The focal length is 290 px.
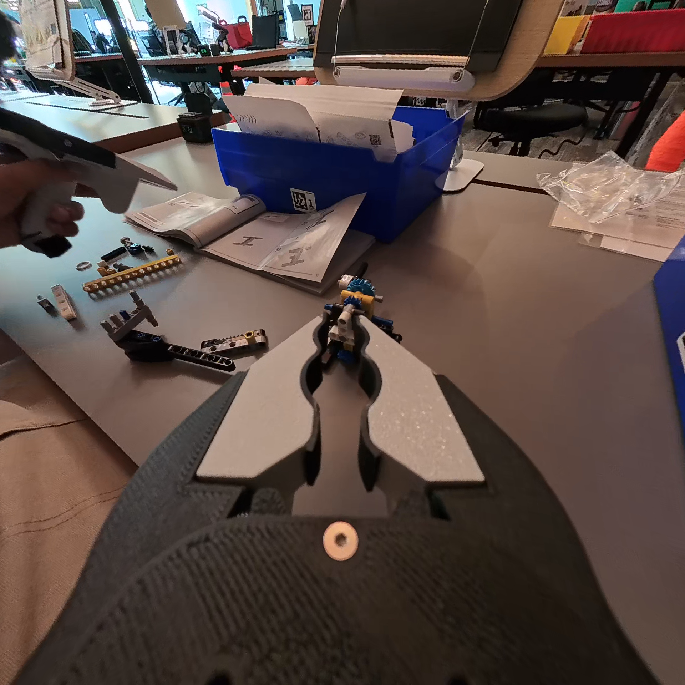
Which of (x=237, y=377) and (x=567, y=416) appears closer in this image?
(x=237, y=377)

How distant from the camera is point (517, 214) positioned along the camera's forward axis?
0.401 m

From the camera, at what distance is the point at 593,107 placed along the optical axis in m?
3.208

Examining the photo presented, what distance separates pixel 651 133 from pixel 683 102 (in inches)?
129.36

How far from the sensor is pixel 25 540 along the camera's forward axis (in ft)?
0.547

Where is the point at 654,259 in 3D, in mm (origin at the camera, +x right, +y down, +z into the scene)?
(341, -90, 313)

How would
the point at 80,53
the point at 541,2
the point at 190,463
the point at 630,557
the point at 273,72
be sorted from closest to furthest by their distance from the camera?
the point at 190,463
the point at 630,557
the point at 541,2
the point at 273,72
the point at 80,53

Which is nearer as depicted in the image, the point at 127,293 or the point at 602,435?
the point at 602,435

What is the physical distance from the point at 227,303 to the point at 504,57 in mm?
420

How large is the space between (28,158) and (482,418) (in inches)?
16.96

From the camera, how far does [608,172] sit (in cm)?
41.4

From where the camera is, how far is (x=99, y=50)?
348.1 cm

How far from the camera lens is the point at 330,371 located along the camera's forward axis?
231mm

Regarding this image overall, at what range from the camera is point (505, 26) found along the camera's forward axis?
0.320 meters

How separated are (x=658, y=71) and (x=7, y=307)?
2.021 meters

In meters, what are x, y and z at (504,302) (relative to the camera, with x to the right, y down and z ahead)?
(0.157, -0.039, 0.279)

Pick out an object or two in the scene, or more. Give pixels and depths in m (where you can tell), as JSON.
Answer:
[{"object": "black beam assembly", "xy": [174, 348], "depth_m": 0.237}, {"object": "blue bin", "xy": [333, 174], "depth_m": 0.333}, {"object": "model", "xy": [352, 308], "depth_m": 0.201}, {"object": "yellow beam", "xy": [131, 276], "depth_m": 0.332}, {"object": "short grey-black beam", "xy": [233, 341], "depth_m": 0.248}, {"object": "clear bag", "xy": [607, 188]}]

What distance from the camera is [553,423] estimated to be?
194 millimetres
